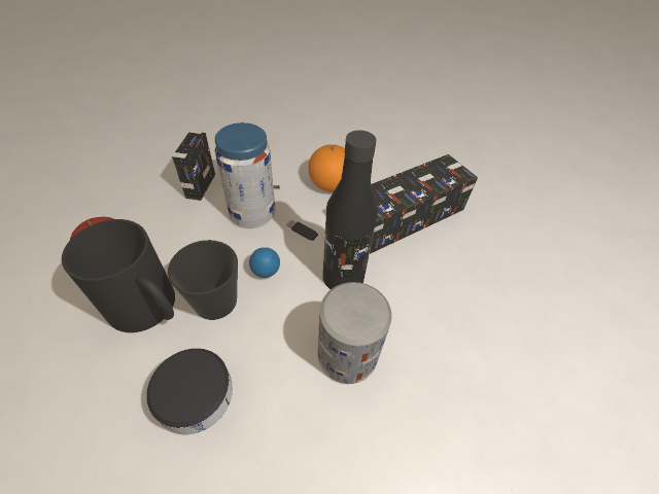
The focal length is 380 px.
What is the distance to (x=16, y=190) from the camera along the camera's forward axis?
2.060 feet

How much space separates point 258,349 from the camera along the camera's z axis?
471 mm

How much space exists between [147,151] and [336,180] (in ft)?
1.211

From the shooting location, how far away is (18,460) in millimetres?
384

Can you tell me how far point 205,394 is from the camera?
0.399m

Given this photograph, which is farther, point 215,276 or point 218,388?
point 215,276

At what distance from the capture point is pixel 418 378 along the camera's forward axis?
457 mm

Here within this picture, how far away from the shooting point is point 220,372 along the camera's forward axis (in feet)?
1.362

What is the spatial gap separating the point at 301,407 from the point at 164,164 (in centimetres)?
49.8

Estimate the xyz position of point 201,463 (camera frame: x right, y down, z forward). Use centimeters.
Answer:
(-13.1, 22.2, 38.9)

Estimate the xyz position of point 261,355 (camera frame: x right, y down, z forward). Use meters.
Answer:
(-0.084, 0.133, 0.466)

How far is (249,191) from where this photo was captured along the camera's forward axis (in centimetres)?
53.7

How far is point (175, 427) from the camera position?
381 millimetres

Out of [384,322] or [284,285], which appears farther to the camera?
[284,285]

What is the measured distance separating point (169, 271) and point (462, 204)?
0.459 meters

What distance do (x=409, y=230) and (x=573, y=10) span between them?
4.213 feet

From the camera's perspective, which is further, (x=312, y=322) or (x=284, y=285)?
(x=284, y=285)
